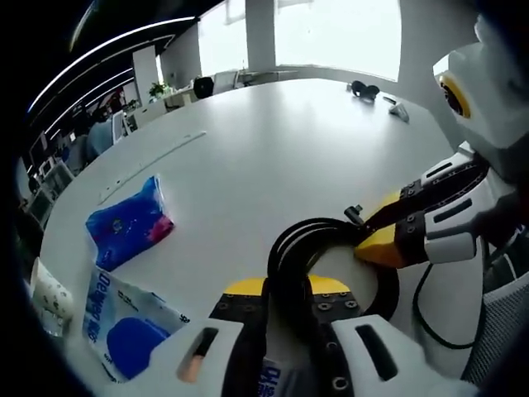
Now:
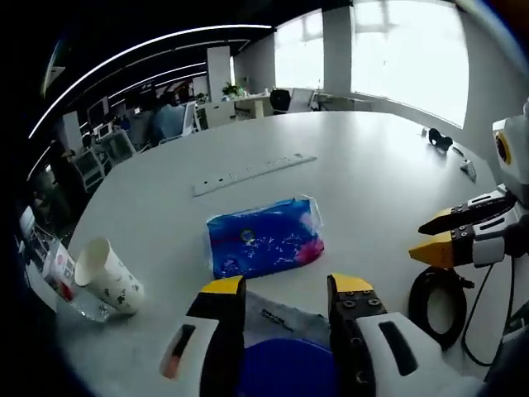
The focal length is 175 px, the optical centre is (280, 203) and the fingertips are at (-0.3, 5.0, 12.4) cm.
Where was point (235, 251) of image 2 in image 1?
[111, 242]
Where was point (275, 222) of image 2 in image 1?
[136, 205]
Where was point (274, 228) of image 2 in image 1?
[135, 212]
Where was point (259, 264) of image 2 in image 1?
[125, 249]
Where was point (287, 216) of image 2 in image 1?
[143, 197]
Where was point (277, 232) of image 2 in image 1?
[138, 215]
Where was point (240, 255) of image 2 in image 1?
[114, 244]
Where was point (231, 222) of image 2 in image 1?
[104, 215]
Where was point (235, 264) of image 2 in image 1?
[109, 254]
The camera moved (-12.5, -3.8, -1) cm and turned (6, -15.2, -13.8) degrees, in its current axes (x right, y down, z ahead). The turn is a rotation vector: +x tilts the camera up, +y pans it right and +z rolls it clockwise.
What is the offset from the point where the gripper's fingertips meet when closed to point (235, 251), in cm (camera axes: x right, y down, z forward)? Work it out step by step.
Same point in image 1: (111, 242)
Lens distortion: too large to triangulate
Estimated depth: about 19.2 cm
Right of the camera: about -5.3 cm
Down from the camera: about 5.6 cm
Offset = (right, down, depth) - fingertips = (-5.3, 5.6, 19.2) - (-0.3, 5.0, 12.4) = (-5.0, 0.6, 6.8) cm
Between the fingers? no
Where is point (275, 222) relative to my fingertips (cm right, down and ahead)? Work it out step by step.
Same point in image 1: (136, 205)
Lens distortion: too large to triangulate
Estimated depth: about 21.2 cm
Right of the camera = (x - centre x) * depth / focal length = (275 - 280) * 21.2 / 175 = -0.6 cm
Down from the camera = (y - centre y) * depth / focal length = (222 - 203) * 21.2 / 175 = 2.3 cm
Offset = (right, down, depth) - fingertips = (-0.6, 2.3, 21.2) - (-0.3, 5.0, 12.4) = (-0.3, -2.7, 8.8) cm
Between the fingers? no
